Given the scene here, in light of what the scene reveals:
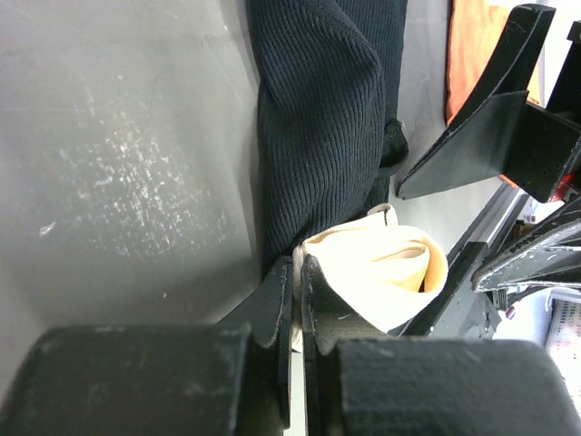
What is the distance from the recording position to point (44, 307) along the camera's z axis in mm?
92

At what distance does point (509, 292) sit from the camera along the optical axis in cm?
42.8

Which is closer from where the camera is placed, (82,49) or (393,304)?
(82,49)

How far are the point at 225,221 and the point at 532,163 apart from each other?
0.20m

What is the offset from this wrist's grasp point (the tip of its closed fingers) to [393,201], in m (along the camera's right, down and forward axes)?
(0.062, -0.030, 0.077)

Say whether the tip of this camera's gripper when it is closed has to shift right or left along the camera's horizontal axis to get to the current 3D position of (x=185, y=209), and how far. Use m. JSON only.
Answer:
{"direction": "left", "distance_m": 0.038}

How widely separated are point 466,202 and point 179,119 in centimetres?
29.1

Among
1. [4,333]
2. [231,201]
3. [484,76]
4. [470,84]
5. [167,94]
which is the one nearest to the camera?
[4,333]

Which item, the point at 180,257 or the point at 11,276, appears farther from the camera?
the point at 180,257

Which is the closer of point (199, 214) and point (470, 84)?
point (199, 214)

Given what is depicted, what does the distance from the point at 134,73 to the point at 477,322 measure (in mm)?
371

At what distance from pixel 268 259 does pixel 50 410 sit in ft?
0.38

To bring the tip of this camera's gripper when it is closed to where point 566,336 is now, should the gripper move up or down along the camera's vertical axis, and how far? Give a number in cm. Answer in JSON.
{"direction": "down", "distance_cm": 21.2}

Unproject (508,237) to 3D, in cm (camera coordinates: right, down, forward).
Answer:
(25.2, 2.2, 41.5)

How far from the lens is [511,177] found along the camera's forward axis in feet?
0.77

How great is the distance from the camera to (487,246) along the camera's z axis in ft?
1.23

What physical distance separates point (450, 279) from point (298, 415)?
219 mm

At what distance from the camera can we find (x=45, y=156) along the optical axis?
9.0cm

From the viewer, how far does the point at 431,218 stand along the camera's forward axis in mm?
272

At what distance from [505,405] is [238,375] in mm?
23

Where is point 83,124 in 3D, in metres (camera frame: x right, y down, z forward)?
(-0.058, -0.026, 0.096)

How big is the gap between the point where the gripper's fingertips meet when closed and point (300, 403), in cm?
7.5

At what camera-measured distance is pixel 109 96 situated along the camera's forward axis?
0.10 meters

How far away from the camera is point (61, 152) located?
0.09 metres

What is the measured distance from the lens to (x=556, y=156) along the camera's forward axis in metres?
0.20

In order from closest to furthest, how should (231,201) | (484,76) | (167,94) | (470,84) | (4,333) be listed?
(4,333) < (167,94) < (231,201) < (484,76) < (470,84)

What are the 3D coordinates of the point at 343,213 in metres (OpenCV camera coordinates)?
(0.021, -0.002, 0.151)
